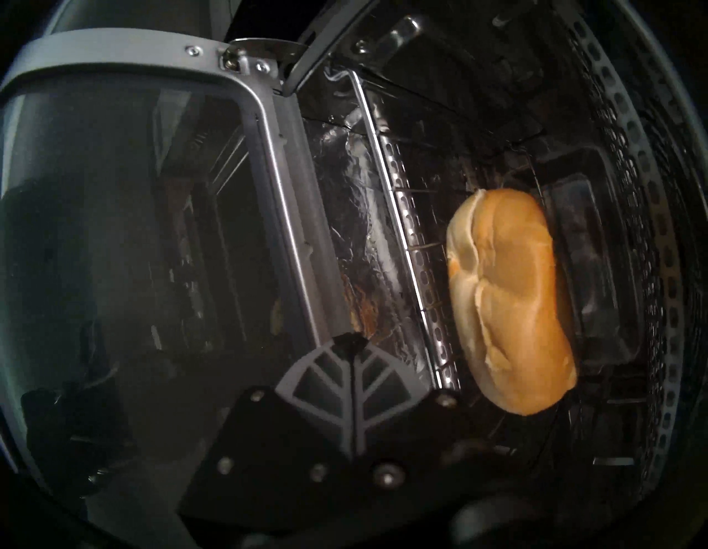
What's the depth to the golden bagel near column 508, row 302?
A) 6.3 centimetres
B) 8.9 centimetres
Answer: B
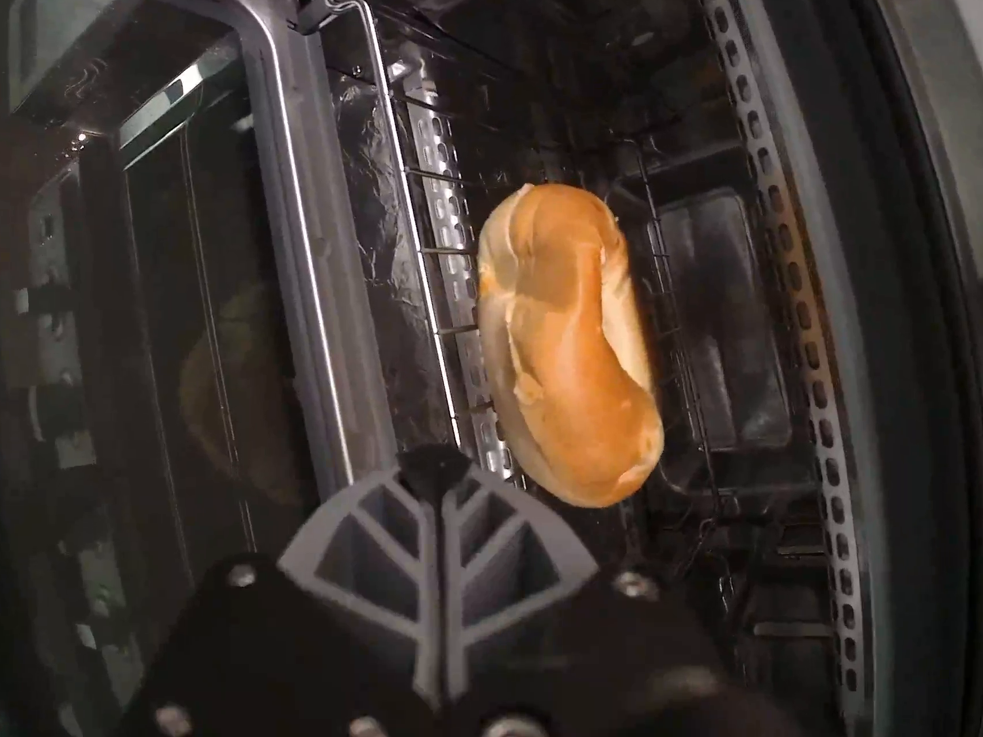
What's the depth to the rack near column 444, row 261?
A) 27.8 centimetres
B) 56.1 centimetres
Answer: A
